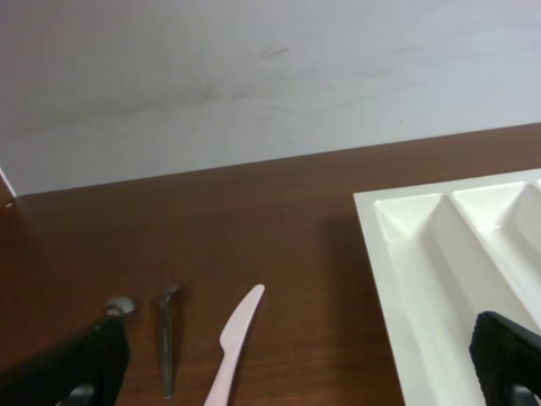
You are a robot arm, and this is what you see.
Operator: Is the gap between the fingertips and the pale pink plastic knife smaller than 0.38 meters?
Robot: yep
